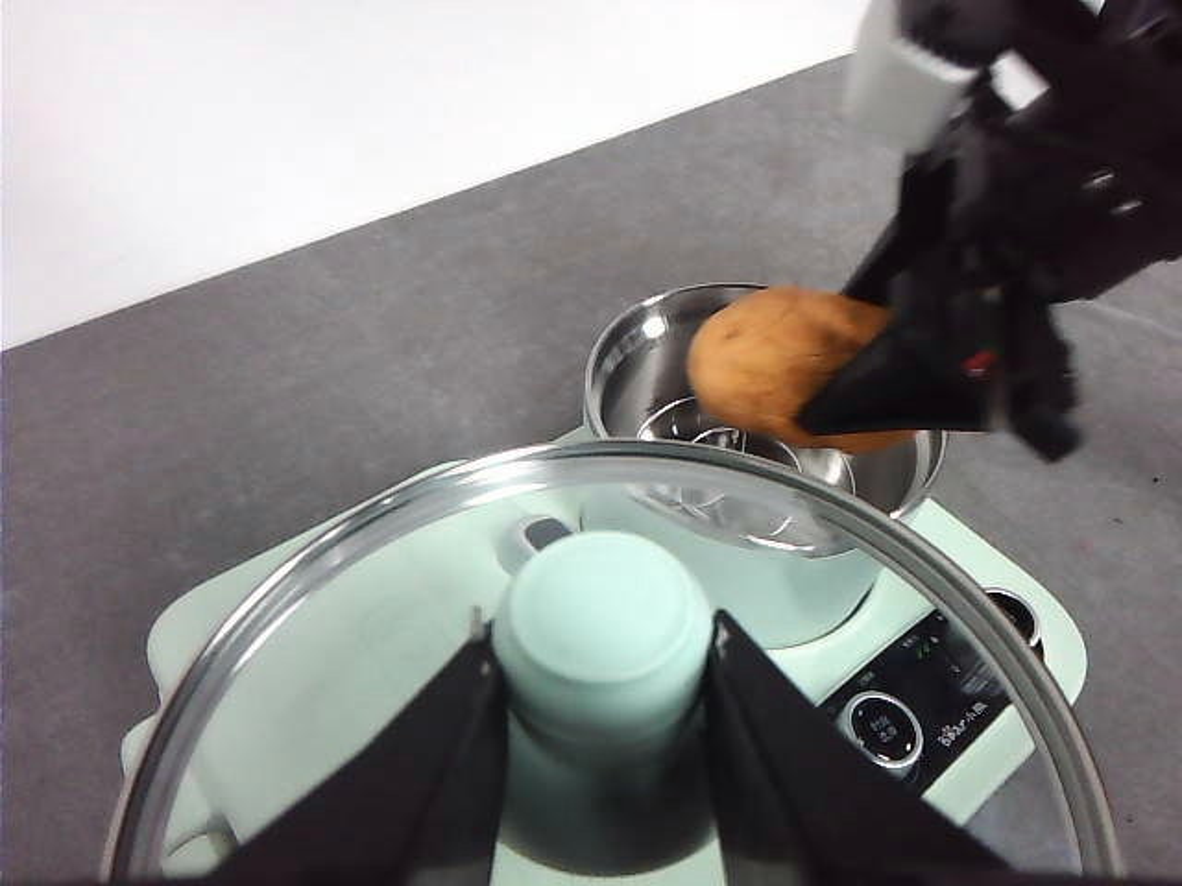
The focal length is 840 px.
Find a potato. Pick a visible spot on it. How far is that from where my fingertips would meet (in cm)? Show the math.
Where the fingertips would meet: pixel (611, 645), depth: about 12.3 cm
Potato: pixel (772, 346), depth: about 33.2 cm
Ahead = object depth - fingertip depth = 33.2 - 12.3 = 20.9 cm
Right of the fingertips: about 6.6 cm
Down from the fingertips: about -6.8 cm
Distance = sqrt(ahead^2 + right^2 + down^2) = sqrt(20.9^2 + 6.6^2 + (-6.8)^2) = 22.9 cm
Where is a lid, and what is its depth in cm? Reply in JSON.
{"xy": [929, 693], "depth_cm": 36.3}
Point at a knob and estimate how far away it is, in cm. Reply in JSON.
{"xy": [876, 720], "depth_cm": 33.6}
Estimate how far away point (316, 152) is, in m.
0.617
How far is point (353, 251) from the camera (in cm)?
65.0
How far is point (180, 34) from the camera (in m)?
0.512
